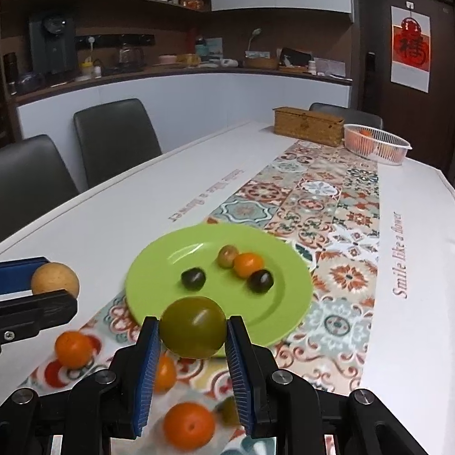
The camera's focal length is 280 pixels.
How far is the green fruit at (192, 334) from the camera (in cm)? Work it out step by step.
Physical span ≈ 2.5 cm
Edges: (192, 296), (192, 357)
Apparent span = 357 − 296 = 61 px
Distance = focal length × physical span / apparent span = 280 × 2.5 / 61 = 11.5 cm
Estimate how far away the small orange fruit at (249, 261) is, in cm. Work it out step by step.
Physical span ≈ 3.5 cm
Edges: (234, 271), (259, 255)
Apparent span = √((259 − 234)² + (271 − 255)²) = 30 px
Distance = focal length × physical span / apparent span = 280 × 3.5 / 30 = 32.7 cm
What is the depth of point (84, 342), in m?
0.242
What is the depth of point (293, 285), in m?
0.306
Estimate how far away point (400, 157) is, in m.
0.704
